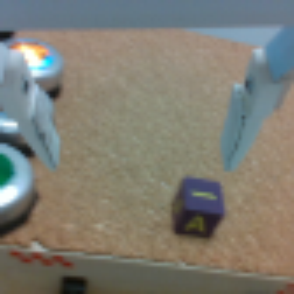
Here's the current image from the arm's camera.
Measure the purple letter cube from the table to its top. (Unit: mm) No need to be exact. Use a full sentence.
The purple letter cube rises 35 millimetres from the table.
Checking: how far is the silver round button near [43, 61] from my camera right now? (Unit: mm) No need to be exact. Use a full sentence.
The image puts the silver round button near [43, 61] at a depth of 372 millimetres.
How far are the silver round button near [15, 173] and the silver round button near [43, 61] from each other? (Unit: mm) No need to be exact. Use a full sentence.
Going straight from the silver round button near [15, 173] to the silver round button near [43, 61] covers 142 millimetres.
